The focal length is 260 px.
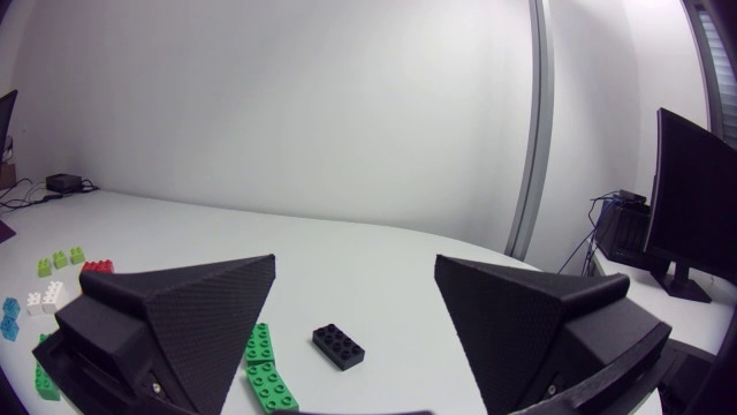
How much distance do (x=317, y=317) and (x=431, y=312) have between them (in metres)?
0.179

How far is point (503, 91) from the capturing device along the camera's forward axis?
0.775 m

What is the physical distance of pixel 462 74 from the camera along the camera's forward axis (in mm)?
753

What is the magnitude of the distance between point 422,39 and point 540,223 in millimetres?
821

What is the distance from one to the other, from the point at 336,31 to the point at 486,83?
524 millimetres

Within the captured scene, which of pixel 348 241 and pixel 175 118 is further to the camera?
pixel 175 118

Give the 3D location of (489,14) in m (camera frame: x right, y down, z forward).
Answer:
(0.484, -0.662, 0.705)

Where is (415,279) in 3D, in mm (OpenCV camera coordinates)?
(111, 166, 485)

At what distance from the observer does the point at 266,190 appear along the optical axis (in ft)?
2.552

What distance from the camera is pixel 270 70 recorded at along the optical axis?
0.697m

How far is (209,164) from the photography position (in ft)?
2.422

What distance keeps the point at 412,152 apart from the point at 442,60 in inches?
12.82

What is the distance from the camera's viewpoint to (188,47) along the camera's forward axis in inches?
25.09

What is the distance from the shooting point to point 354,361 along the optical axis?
255 millimetres

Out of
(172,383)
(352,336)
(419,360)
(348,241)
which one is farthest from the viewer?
(348,241)

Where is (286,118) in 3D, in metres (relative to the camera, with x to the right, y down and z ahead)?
(-0.215, -0.226, 0.736)

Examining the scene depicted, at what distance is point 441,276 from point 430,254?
547mm

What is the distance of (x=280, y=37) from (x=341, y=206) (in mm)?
569

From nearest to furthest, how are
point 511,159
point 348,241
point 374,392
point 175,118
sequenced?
point 374,392 → point 348,241 → point 175,118 → point 511,159

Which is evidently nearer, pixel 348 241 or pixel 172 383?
pixel 172 383

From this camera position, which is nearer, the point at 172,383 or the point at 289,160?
the point at 172,383

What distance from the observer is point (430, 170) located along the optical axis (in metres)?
0.814

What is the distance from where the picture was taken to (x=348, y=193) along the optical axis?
80.6 centimetres
